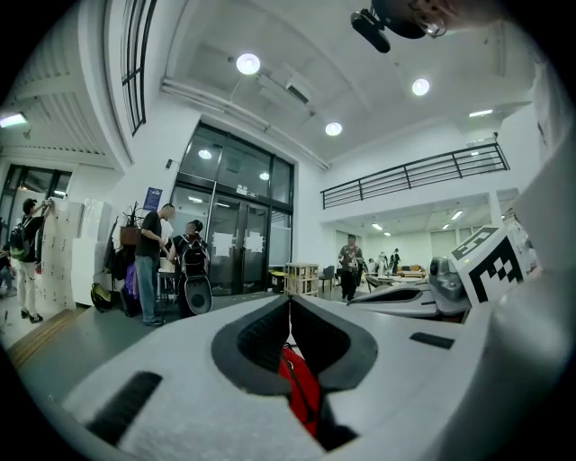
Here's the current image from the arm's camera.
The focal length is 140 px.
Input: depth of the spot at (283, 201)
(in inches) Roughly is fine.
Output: 184 in
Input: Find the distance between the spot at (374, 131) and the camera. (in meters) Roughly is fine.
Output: 3.57 m
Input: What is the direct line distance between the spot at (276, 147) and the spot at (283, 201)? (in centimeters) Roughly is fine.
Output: 189 cm
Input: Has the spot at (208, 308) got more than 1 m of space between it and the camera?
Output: yes
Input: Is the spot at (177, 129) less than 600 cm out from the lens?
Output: yes
